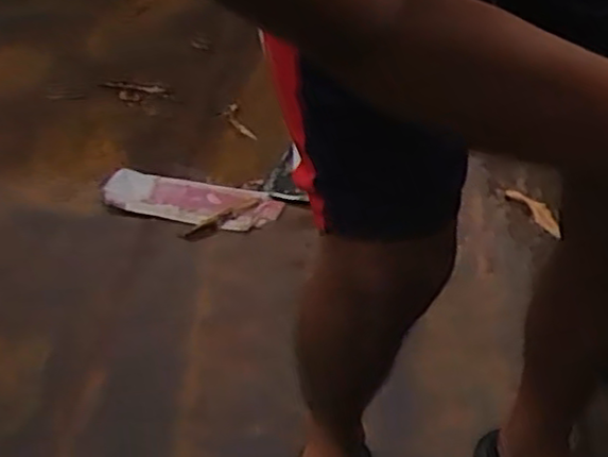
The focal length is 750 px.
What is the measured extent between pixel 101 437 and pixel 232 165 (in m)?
0.573

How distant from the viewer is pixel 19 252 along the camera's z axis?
1.232 m

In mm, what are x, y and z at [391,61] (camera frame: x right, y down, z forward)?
(44, -84, 377)

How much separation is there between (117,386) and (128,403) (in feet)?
0.106

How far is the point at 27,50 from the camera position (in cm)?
166.5

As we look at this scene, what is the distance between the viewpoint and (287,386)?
1.028 metres

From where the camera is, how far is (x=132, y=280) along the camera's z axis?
4.063 feet

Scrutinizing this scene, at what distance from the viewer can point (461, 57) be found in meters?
0.365

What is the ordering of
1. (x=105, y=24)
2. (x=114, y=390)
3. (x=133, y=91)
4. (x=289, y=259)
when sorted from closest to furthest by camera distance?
(x=114, y=390), (x=289, y=259), (x=133, y=91), (x=105, y=24)

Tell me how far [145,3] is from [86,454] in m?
1.221

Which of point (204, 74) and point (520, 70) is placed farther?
point (204, 74)

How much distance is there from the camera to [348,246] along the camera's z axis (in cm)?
49.7

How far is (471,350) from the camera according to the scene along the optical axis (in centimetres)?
109.4

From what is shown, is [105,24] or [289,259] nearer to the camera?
[289,259]

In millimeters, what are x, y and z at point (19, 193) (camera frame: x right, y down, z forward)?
(-516, -63, 1370)

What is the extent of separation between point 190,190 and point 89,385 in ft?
1.334

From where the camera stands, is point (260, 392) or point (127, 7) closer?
point (260, 392)

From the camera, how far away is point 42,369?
3.278ft

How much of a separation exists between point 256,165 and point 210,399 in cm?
49.9

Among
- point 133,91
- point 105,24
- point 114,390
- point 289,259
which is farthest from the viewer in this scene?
point 105,24

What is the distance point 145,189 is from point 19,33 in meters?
0.686

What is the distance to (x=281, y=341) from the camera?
1068 millimetres

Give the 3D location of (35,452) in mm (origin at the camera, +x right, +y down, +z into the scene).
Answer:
(-324, 269, 910)
